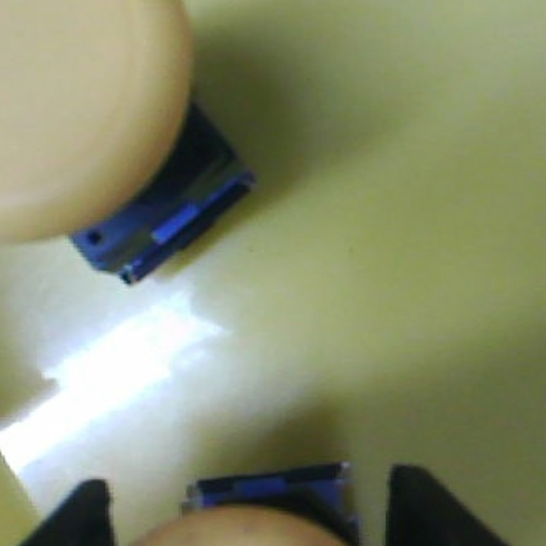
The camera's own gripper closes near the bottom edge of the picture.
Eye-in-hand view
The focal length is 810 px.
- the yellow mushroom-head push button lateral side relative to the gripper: left
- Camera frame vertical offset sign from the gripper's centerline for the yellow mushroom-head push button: up
